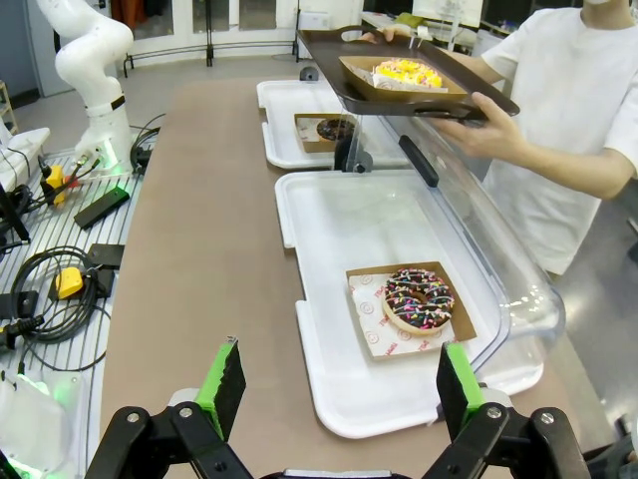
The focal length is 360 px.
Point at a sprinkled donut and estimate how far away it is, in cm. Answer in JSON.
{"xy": [420, 301], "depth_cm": 43.7}
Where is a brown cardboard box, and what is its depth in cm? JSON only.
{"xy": [313, 145], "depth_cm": 71.8}
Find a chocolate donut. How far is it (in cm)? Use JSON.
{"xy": [331, 129], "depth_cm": 76.5}
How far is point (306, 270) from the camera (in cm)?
50.2
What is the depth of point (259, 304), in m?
0.47
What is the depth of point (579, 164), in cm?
45.4
